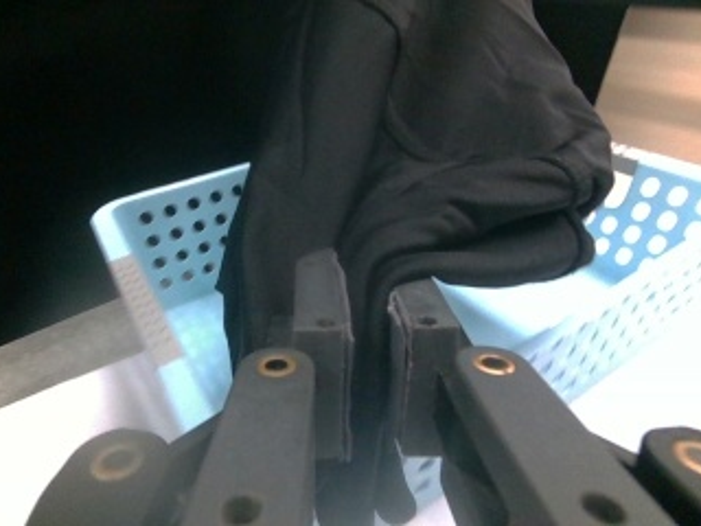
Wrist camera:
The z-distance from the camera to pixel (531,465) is 5.2cm.
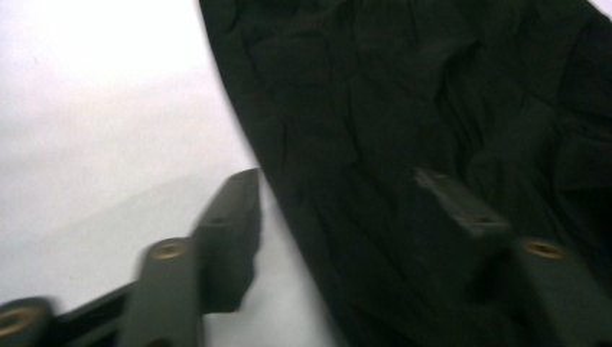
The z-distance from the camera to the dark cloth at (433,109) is 16.5cm.
